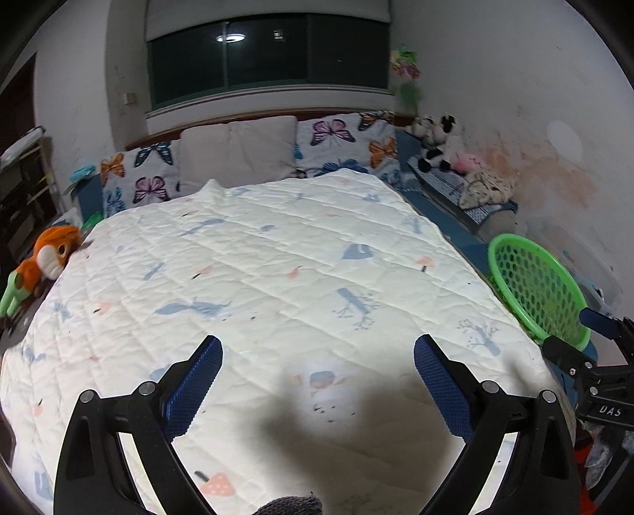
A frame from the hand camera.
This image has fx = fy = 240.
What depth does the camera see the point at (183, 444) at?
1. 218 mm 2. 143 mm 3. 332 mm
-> 2
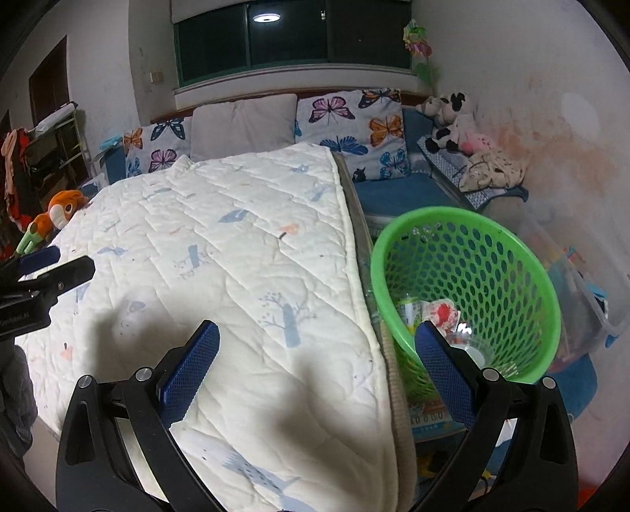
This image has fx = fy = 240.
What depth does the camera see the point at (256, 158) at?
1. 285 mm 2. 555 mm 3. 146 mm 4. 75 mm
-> 2
